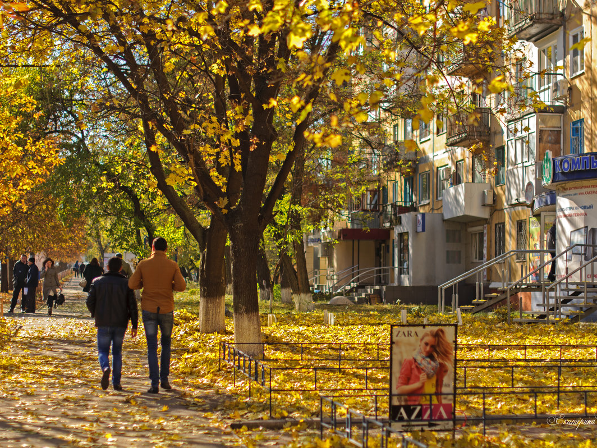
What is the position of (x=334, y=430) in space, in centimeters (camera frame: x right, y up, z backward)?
(32, -185, -705)

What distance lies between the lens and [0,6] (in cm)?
821

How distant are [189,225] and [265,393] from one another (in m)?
8.89

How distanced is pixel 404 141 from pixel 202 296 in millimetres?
11125

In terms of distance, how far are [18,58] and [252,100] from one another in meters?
5.52

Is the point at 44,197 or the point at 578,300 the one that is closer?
the point at 578,300

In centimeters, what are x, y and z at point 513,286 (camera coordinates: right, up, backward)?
(593, -171, -2164)

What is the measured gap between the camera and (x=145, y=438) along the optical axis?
24.6ft

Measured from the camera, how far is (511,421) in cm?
799

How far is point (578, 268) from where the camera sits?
66.6 feet

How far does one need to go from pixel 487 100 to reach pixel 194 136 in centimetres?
2392

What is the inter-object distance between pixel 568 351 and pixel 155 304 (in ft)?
25.3

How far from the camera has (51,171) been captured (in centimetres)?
2712

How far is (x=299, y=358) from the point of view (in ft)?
41.0

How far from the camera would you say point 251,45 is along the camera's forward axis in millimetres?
13366

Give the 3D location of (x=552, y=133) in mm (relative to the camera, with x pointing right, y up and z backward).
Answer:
(9238, 3290, -28484)

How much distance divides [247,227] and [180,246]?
2771 cm

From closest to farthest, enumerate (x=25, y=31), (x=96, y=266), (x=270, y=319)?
(x=25, y=31) → (x=270, y=319) → (x=96, y=266)

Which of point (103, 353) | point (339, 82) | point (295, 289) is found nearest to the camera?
point (339, 82)

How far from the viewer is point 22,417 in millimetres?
8579

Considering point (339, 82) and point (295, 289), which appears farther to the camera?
point (295, 289)

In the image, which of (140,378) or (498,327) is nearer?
(140,378)

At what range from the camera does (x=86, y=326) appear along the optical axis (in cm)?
2131
